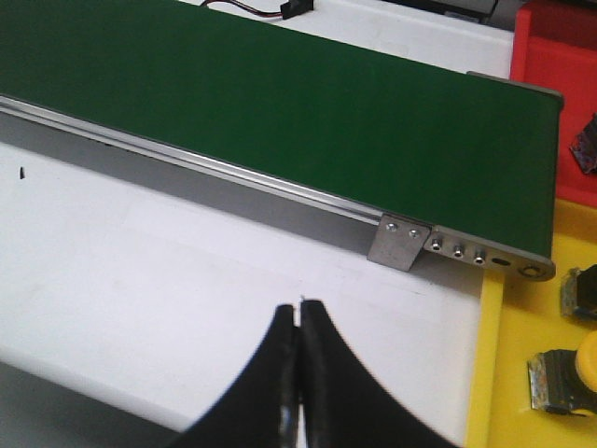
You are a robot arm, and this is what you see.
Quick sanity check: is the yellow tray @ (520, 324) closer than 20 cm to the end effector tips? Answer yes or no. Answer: no
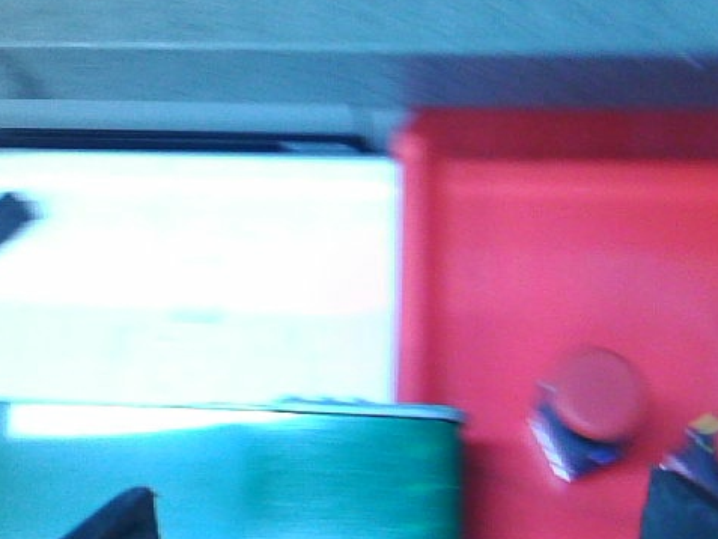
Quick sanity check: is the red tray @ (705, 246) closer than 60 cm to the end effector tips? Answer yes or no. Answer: yes
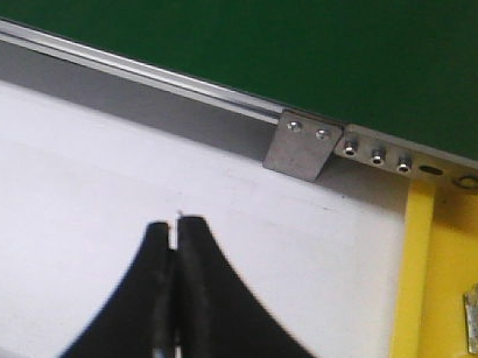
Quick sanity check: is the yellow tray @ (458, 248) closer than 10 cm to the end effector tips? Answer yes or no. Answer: no
